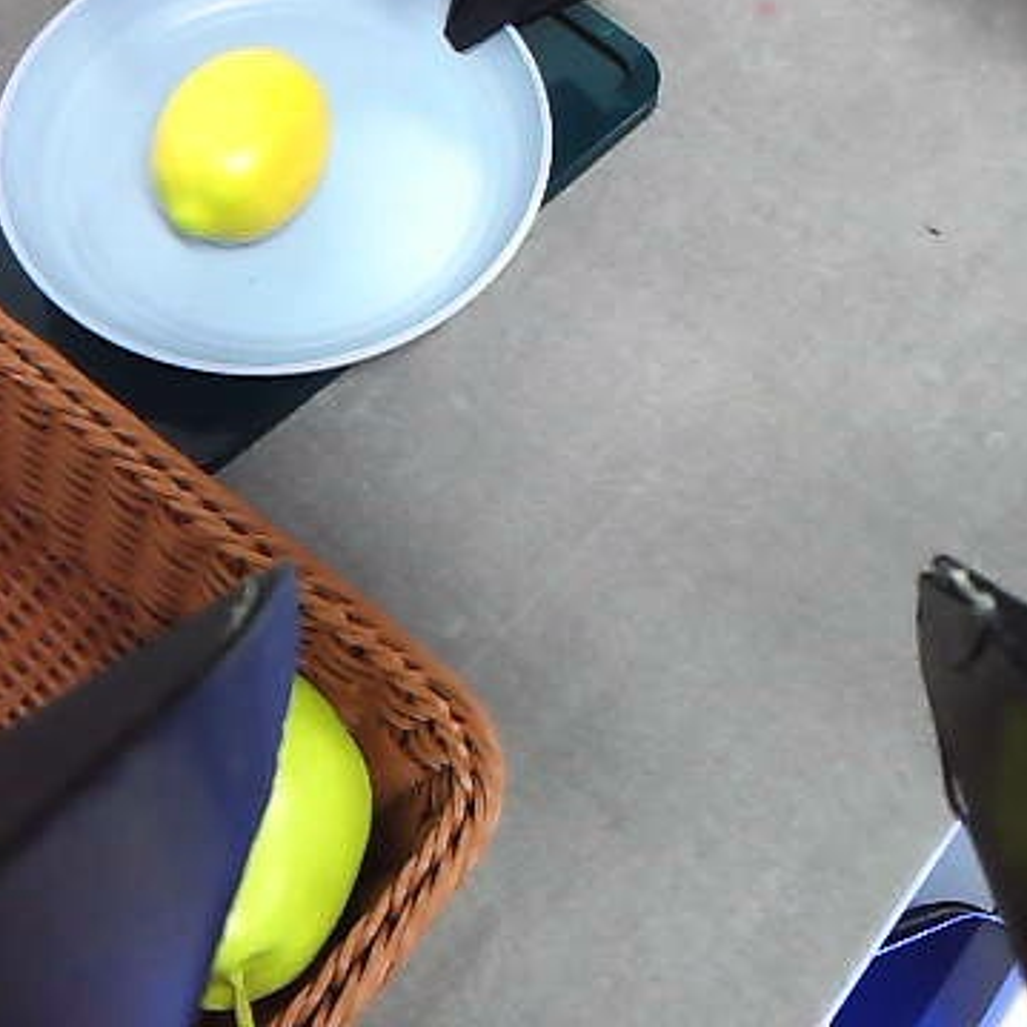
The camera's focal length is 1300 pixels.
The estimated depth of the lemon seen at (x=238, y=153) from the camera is 45.4 cm.
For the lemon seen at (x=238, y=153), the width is 6.0 cm.
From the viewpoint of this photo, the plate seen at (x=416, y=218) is 49.9 cm away.
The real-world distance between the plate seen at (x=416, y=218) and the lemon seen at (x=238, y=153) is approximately 7.3 cm.
